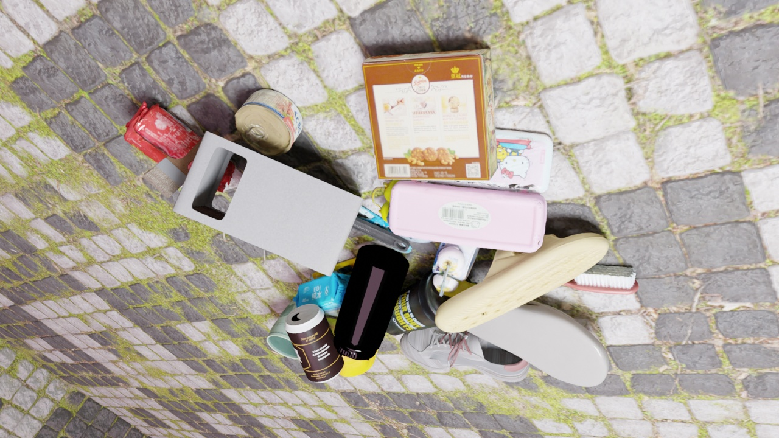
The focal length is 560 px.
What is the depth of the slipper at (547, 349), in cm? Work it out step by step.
Edge pixels: (493, 318), (605, 378)
True size across the view ≈ 20.6 cm
Size in the image = √((605 - 493)² + (378 - 318)²) = 127 px
Distance from the camera = focal length · true size / size in the image = 560 · 20.6 / 127 = 90.8 cm
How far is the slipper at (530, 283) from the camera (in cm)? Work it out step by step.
Edge pixels: (435, 322), (605, 237)
True size across the view ≈ 26.5 cm
Size in the image = √((605 - 435)² + (322 - 237)²) = 190 px
Distance from the camera = focal length · true size / size in the image = 560 · 26.5 / 190 = 78.1 cm
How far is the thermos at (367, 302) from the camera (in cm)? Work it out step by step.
Edge pixels: (387, 248), (350, 358)
True size across the view ≈ 19.5 cm
Size in the image = √((387 - 350)² + (358 - 248)²) = 116 px
Distance from the camera = focal length · true size / size in the image = 560 · 19.5 / 116 = 94.1 cm
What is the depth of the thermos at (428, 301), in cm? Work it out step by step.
Edge pixels: (387, 332), (472, 285)
True size across the view ≈ 16.2 cm
Size in the image = √((472 - 387)² + (332 - 285)²) = 97 px
Distance from the camera = focal length · true size / size in the image = 560 · 16.2 / 97 = 93.5 cm
